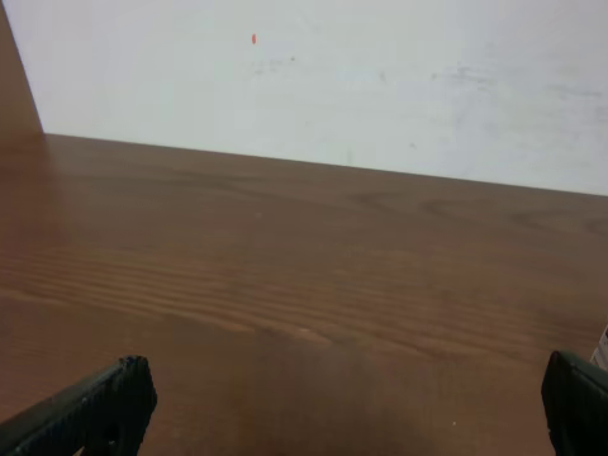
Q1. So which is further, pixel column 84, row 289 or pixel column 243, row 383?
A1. Measured from the camera, the farther of pixel column 84, row 289 and pixel column 243, row 383 is pixel column 84, row 289.

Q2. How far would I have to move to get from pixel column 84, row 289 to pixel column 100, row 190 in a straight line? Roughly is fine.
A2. The estimated distance from pixel column 100, row 190 to pixel column 84, row 289 is 0.20 metres.

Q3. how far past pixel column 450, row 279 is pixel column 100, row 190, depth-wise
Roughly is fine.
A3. The distance from the camera to pixel column 100, row 190 minus the distance to pixel column 450, row 279 comes out to 0.14 metres.

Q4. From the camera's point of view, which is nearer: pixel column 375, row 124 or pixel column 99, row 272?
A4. In the comparison between pixel column 375, row 124 and pixel column 99, row 272, the closer to the camera is pixel column 99, row 272.

